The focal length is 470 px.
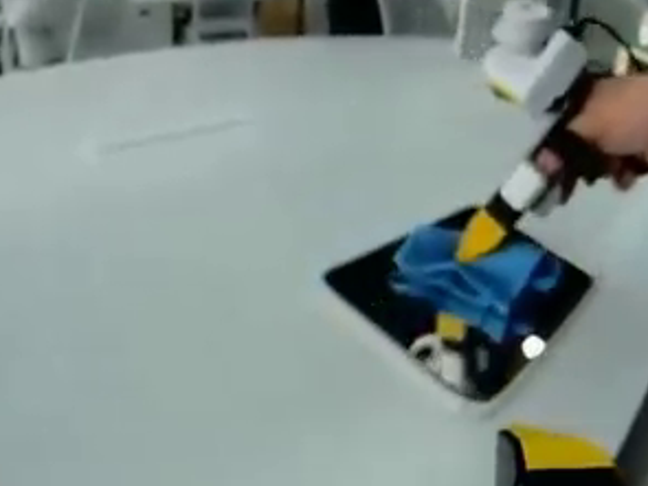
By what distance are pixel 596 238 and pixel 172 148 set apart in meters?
0.525

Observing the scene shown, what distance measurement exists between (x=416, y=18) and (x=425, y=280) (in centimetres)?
169.7

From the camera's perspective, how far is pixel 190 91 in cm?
76.3

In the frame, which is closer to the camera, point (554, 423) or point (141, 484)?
point (141, 484)

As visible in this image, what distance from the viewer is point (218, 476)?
0.214 m

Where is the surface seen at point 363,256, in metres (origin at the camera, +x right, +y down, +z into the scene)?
(0.033, 0.011, 0.388)

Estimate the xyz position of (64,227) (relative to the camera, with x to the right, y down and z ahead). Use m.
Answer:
(-0.234, -0.013, 0.377)

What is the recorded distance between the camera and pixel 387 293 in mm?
351

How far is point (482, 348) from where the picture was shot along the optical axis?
0.312 meters

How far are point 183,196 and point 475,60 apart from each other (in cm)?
118.5

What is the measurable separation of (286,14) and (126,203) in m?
4.272

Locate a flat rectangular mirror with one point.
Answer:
[460, 317]

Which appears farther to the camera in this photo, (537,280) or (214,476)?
(537,280)

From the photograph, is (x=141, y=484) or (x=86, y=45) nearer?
(x=141, y=484)

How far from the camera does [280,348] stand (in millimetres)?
296

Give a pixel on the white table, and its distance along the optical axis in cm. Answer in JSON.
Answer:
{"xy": [130, 328], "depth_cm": 29.1}

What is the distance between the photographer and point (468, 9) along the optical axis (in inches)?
46.94

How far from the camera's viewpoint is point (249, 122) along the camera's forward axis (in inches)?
25.62

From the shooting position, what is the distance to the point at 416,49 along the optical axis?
4.676ft
